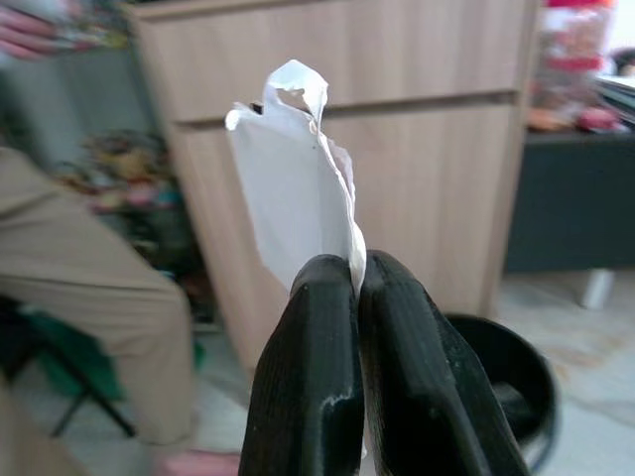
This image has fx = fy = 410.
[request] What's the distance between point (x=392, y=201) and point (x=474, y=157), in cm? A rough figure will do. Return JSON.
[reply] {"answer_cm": 15}
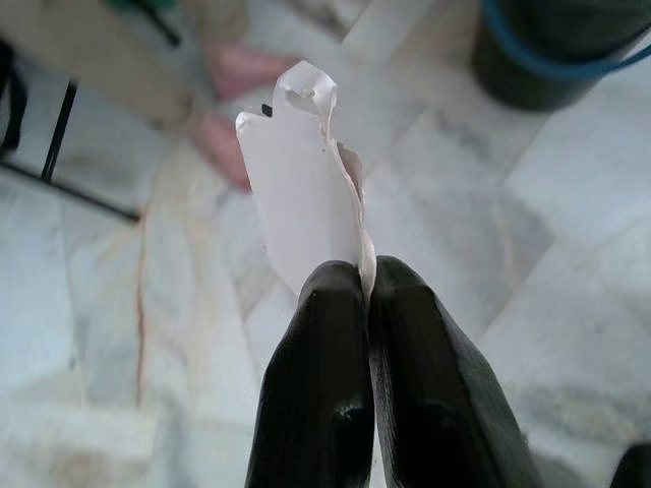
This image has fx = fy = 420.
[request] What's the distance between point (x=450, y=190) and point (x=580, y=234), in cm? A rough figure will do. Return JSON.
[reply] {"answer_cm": 22}
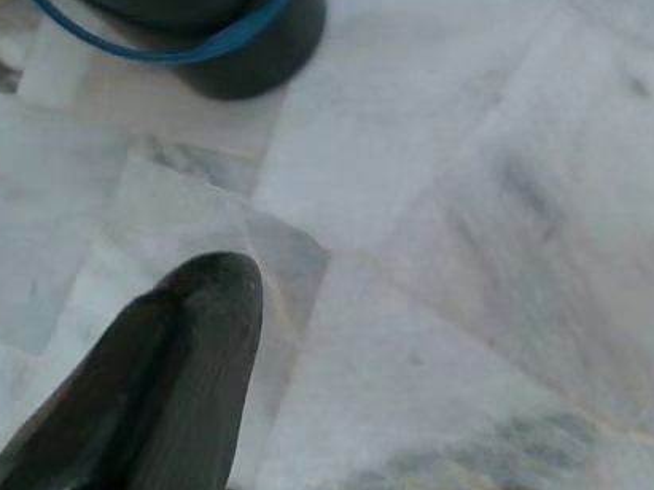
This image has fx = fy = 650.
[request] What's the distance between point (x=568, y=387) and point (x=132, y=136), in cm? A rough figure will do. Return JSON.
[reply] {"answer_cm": 61}
